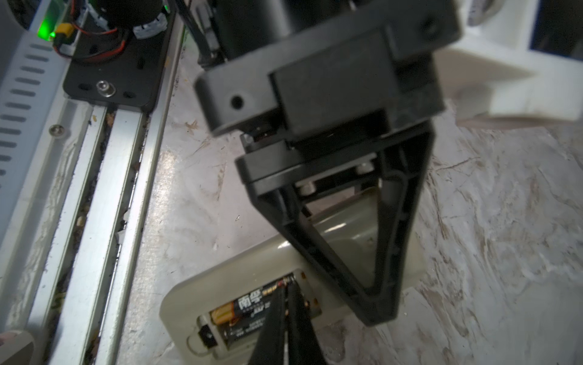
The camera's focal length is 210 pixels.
Lining my fingers up with the metal rail located at column 94, row 221 takes a sideways move of sixteen centimetres to the left.
Distance from the fingertips to the remote control located at column 252, row 262: two centimetres.
In camera coordinates, the metal rail located at column 94, row 221 has a depth of seventeen centimetres.
